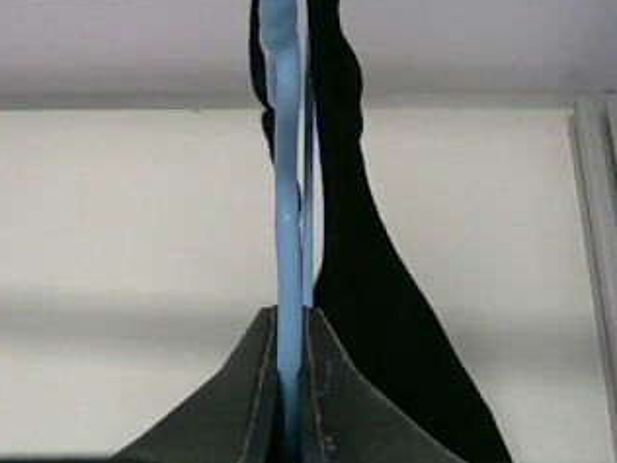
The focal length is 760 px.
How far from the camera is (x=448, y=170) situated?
693mm

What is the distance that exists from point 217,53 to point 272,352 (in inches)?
24.99

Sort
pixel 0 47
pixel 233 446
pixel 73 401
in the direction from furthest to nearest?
pixel 0 47
pixel 73 401
pixel 233 446

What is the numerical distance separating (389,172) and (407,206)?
3.9 centimetres

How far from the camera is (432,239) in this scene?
660 mm

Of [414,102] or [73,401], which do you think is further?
[414,102]

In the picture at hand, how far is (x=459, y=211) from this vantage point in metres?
0.670

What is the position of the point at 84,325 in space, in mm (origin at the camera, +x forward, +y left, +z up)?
(652, 193, -81)

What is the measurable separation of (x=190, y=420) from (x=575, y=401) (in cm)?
54.8

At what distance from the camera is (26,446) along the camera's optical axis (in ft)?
1.983

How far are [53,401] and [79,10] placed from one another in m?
0.343

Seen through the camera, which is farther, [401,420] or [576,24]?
[576,24]

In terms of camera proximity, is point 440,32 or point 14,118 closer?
point 440,32

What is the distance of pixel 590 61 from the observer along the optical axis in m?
0.689

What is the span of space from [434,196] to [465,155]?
0.052 m

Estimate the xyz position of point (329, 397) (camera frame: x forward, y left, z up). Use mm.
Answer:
(97, -3, -21)

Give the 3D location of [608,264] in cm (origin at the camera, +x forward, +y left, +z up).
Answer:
(60.4, -23.7, -2.6)

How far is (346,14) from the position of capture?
660 mm

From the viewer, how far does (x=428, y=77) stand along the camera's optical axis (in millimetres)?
722

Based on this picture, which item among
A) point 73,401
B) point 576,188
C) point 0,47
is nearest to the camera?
point 73,401

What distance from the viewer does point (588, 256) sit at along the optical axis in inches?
25.00

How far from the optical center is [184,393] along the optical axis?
0.614 meters

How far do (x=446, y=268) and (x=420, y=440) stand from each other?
1.872 feet
